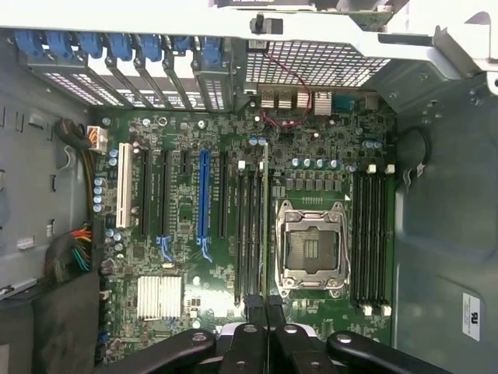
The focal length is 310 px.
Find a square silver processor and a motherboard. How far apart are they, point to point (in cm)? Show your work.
Square silver processor: at (312, 260), depth ≈ 32.5 cm
Motherboard: at (223, 208), depth ≈ 32.3 cm
Offset in the image plane ≈ 10.9 cm
Depth offset = 32.5 - 32.3 = 0.2 cm
Total distance = sqrt(offset in the image plane^2 + depth offset^2) = sqrt(10.9^2 + 0.2^2) = 10.9 cm
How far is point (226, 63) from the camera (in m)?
0.218
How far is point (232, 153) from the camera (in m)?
0.327
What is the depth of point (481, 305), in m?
0.210
